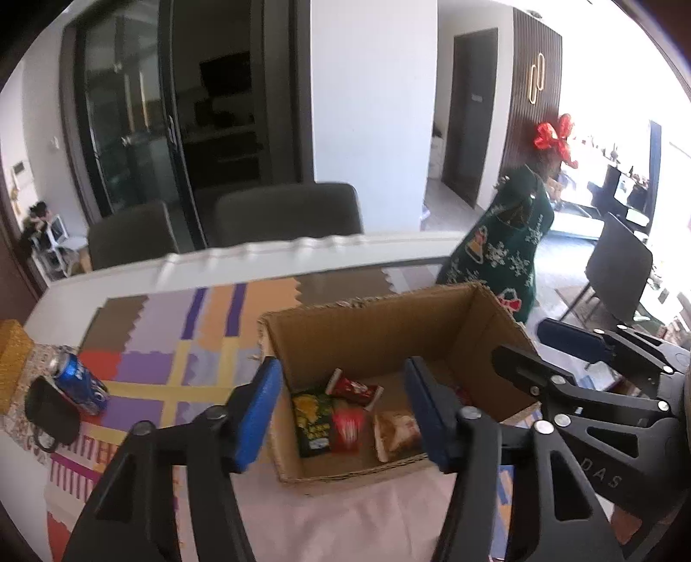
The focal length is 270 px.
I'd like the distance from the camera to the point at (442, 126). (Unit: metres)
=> Roughly 2.775 metres from the viewpoint.
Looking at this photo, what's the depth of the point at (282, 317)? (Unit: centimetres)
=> Close to 22.8 centimetres.
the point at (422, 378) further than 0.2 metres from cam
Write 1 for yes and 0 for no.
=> 0
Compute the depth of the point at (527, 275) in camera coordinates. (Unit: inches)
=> It's about 12.8 inches away.
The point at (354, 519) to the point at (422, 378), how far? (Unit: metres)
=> It's about 0.233 metres.
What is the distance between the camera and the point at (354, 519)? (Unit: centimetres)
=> It's 20.6 centimetres away.
